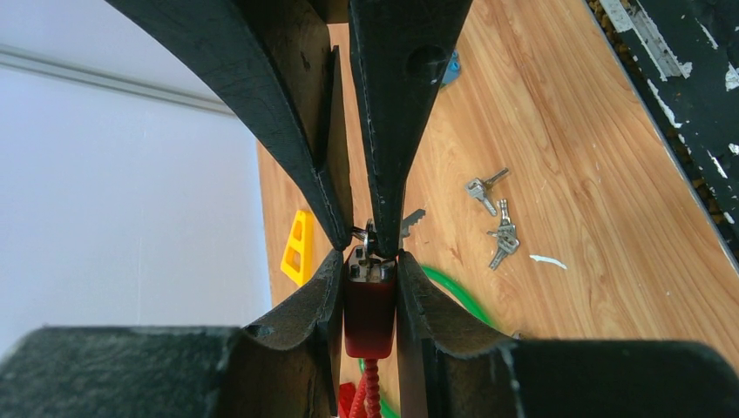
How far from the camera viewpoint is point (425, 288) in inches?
4.11

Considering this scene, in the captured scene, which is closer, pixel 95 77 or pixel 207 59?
pixel 207 59

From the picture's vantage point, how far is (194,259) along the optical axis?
743 millimetres

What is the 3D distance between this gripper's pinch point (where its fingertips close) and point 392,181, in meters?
0.054

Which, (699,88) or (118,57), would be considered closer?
(699,88)

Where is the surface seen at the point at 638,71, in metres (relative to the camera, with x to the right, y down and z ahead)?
(0.193, -0.104, 0.275)

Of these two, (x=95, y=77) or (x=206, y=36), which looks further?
(x=95, y=77)

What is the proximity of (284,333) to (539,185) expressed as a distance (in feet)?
1.004

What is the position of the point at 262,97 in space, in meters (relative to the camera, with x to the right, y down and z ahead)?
(-0.024, -0.024, 0.080)

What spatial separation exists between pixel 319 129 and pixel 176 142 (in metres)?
0.844

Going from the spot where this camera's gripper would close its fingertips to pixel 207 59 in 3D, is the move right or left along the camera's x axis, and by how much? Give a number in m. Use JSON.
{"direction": "left", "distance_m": 0.030}

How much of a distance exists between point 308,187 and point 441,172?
33.2 cm

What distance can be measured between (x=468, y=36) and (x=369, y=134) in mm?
374

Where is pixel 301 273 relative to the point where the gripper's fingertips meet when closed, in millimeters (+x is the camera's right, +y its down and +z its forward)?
(-127, 86, 496)

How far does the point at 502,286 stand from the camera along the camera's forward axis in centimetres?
35.1

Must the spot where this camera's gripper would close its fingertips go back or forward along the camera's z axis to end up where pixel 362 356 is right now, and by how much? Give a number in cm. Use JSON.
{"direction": "back", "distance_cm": 1.8}

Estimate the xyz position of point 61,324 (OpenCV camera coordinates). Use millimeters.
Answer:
(-499, 177, 590)

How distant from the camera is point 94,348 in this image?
0.033 m

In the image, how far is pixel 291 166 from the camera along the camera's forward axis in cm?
10.0

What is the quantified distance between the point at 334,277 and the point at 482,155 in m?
0.302

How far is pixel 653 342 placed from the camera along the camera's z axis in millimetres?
35

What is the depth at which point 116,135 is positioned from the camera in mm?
753

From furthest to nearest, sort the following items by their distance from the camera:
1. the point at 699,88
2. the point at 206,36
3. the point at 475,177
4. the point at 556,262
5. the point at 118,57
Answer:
the point at 118,57 → the point at 475,177 → the point at 556,262 → the point at 699,88 → the point at 206,36

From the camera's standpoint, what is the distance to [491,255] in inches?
14.23

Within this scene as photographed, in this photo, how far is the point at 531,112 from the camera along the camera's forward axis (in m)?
0.340

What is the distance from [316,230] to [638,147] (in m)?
0.479

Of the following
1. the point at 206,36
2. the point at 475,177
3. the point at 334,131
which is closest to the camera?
the point at 206,36
